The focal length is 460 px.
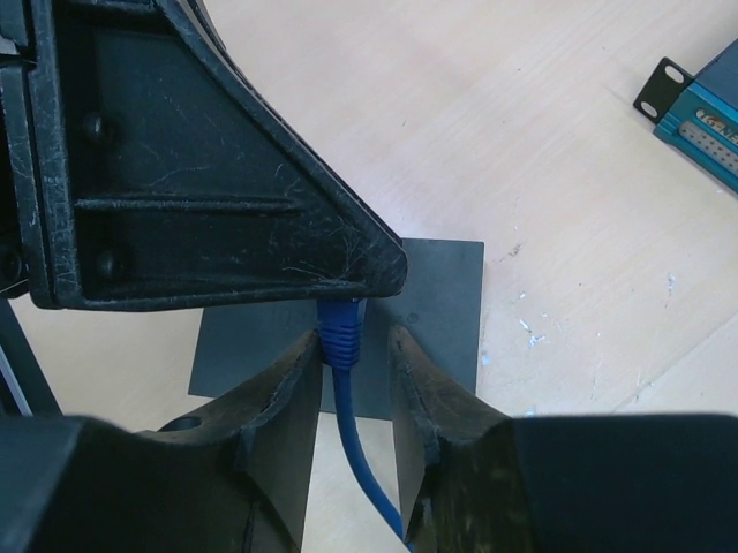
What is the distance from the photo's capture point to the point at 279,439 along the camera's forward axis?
8.2 centimetres

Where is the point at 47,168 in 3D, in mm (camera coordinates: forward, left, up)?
(86, 62, 21)

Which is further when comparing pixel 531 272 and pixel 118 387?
pixel 118 387

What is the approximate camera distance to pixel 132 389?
28.3 centimetres

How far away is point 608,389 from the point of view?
0.239m

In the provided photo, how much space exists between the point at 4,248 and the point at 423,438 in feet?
0.291

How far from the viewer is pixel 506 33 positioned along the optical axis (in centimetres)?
30.2

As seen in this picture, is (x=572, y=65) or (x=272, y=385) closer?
(x=272, y=385)

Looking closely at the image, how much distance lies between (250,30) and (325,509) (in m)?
0.334

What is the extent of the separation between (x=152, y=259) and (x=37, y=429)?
0.079 m

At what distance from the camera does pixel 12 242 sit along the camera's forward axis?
0.301 ft

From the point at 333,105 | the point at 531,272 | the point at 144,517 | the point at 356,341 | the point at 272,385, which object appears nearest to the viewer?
the point at 144,517

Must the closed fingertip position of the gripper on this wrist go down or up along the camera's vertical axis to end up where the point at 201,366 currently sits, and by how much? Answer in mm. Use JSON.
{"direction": "down", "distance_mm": 30}

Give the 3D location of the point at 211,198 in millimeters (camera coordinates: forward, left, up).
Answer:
(104, 37, 19)

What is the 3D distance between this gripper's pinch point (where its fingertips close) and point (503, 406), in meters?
0.133

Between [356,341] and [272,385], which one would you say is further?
[356,341]

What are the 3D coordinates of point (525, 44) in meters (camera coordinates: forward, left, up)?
(0.298, -0.102, 0.156)

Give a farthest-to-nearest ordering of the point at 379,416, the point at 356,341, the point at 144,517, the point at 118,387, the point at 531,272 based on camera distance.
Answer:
the point at 118,387 → the point at 531,272 → the point at 379,416 → the point at 356,341 → the point at 144,517

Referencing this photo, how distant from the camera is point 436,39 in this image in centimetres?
31.0

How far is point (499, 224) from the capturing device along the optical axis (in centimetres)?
27.1

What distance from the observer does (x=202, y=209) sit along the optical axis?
103mm

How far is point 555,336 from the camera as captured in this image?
250 millimetres

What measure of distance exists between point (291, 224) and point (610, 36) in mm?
287

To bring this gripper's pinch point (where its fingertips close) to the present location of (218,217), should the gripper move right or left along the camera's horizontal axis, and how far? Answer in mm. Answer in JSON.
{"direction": "left", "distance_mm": 31}

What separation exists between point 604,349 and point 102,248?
240 millimetres

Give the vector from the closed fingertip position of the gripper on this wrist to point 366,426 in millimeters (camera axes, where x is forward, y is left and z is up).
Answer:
(105, -2, -63)

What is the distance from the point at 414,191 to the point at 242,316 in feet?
0.420
